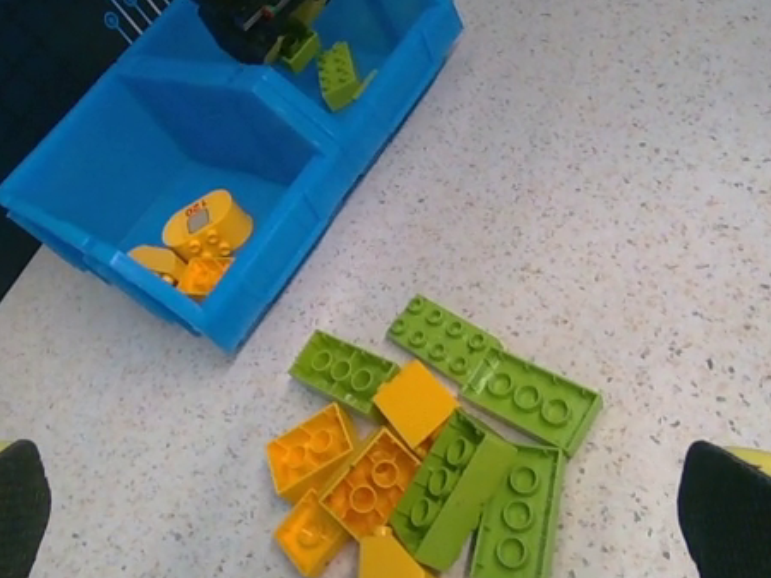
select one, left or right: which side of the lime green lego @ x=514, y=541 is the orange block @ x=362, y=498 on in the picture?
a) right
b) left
b
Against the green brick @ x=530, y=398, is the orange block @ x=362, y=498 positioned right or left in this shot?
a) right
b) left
b
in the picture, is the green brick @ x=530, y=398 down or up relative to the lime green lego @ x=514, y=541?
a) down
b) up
b
